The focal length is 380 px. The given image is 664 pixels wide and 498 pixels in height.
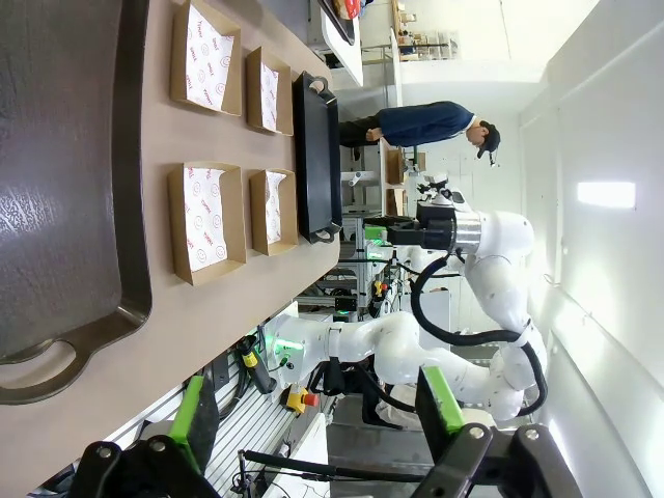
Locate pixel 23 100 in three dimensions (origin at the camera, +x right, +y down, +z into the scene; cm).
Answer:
(-24.4, -12.6, 21.3)

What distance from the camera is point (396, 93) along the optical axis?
3725 millimetres

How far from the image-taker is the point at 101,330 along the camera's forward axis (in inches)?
11.99

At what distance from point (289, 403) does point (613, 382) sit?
2.45m

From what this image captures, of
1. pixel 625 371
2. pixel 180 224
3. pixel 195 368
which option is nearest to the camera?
pixel 180 224

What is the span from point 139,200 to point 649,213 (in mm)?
2607

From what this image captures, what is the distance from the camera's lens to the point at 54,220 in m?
0.26

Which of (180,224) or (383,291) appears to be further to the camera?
(383,291)

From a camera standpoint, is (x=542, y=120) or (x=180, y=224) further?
(x=542, y=120)

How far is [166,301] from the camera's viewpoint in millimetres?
417

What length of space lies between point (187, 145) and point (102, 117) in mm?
155

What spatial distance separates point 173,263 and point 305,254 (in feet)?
1.56

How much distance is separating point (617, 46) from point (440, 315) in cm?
234.7

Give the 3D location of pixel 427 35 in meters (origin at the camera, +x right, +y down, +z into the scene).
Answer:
(1.279, -2.755, 4.025)

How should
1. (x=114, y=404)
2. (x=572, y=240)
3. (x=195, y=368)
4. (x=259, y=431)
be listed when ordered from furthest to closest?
(x=572, y=240) > (x=259, y=431) > (x=195, y=368) > (x=114, y=404)

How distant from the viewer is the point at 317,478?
2.337 feet

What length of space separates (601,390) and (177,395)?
9.846 ft

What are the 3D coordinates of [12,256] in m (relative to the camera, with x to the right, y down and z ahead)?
(-0.243, 0.000, 0.221)

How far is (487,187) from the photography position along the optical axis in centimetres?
456.0

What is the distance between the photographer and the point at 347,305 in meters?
2.71

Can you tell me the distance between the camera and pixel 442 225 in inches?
25.39

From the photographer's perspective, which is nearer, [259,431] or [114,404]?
[114,404]

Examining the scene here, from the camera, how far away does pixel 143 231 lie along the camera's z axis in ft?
1.12
